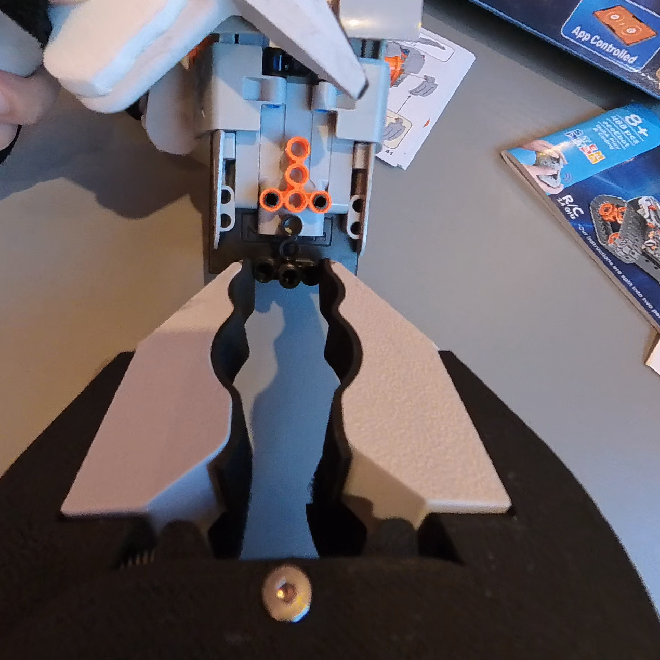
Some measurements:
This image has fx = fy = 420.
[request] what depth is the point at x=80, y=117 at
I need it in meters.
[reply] 0.190
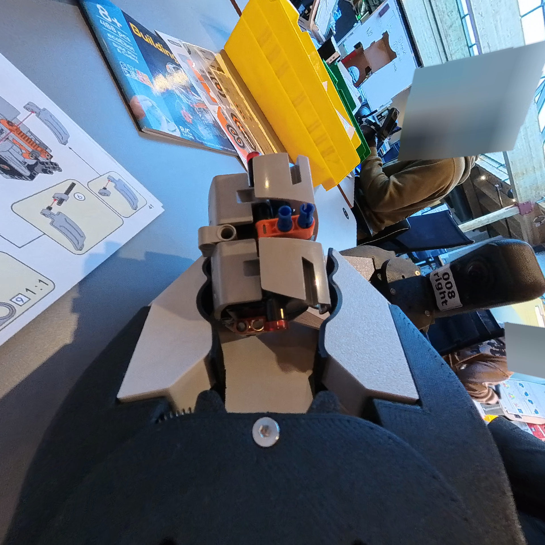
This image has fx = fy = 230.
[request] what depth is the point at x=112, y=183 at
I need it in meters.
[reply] 0.147
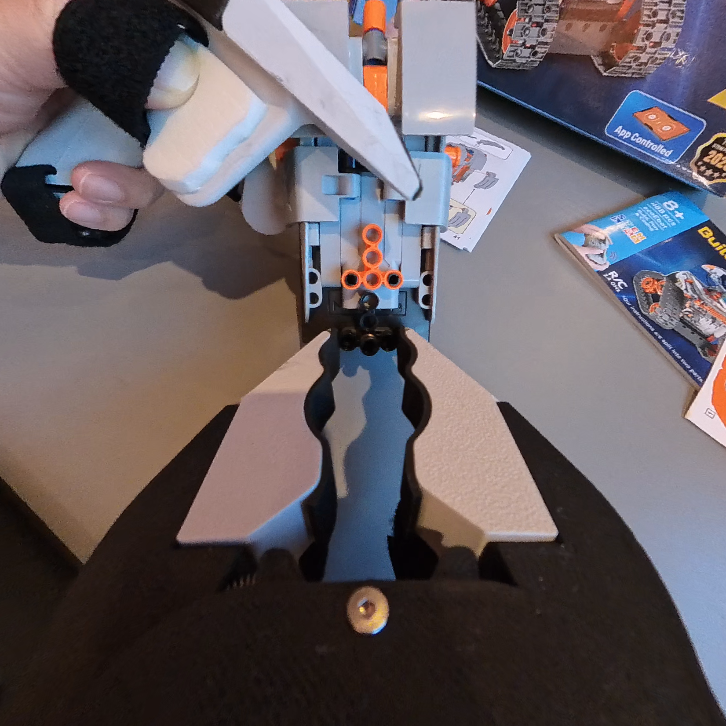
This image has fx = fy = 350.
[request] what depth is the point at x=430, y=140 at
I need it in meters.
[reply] 0.127
